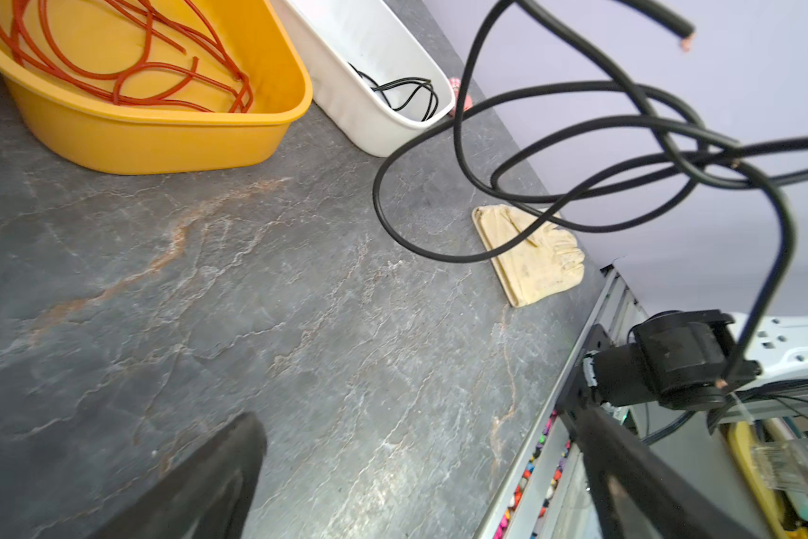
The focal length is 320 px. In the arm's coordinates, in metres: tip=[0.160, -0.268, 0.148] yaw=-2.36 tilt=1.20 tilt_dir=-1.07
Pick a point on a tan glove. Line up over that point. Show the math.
Tan glove: pixel (530, 255)
Going straight down, the gripper lands at: (273, 472)
Error right in the picture ≈ 0.290 m
Error up in the picture ≈ 0.250 m
Picture right, in the arm's axes = (cos(yaw), sin(yaw)) = (cos(-2.36), sin(-2.36)) = (-0.710, -0.704)
Picture up, in the arm's axes = (-sin(yaw), cos(yaw)) = (0.704, -0.710)
Move = error right × picture right + error up × picture up = 0.290 × (-0.710, -0.704) + 0.250 × (0.704, -0.710) = (-0.030, -0.382) m
New position = tip + move = (0.160, -0.268) + (-0.030, -0.382) = (0.130, -0.650) m
Length of the move = √((-0.030)² + (-0.382)²) = 0.383 m
Already lined up (within 0.02 m)? 0.383 ≥ 0.02, so no
